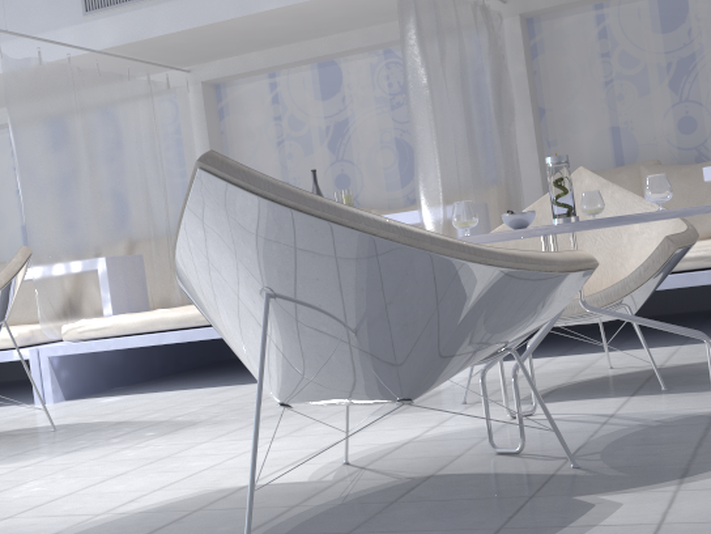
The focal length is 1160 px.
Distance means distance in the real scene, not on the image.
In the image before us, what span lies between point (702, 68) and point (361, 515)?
520cm

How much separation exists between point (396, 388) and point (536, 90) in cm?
513

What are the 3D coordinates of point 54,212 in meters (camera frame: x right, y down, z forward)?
(-1.64, -0.30, 6.25)

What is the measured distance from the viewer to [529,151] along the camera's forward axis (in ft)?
23.0

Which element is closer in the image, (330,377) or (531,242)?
(330,377)

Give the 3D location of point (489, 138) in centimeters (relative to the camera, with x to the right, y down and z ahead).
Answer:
(71, -69, 621)

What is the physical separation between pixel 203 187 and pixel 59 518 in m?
0.96

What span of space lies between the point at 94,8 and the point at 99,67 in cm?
60

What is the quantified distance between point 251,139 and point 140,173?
1036mm

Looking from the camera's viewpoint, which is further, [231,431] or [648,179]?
[231,431]

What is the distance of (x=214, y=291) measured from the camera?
245 centimetres

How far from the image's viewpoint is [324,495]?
2.59 metres

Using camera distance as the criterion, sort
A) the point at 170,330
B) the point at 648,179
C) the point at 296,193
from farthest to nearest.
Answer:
the point at 170,330
the point at 648,179
the point at 296,193

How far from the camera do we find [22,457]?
12.9 ft

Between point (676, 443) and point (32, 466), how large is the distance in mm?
2025

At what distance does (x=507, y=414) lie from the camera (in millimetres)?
3400

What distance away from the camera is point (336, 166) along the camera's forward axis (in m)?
7.70

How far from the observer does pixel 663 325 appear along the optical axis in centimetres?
300

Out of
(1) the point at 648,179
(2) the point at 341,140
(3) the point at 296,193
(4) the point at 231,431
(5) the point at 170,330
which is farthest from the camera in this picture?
(2) the point at 341,140

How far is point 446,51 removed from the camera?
552 centimetres

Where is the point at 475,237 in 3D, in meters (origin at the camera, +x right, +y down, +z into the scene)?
(0.28, -0.07, 2.76)

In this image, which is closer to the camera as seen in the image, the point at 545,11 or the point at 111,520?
the point at 111,520

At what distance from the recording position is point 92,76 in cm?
674
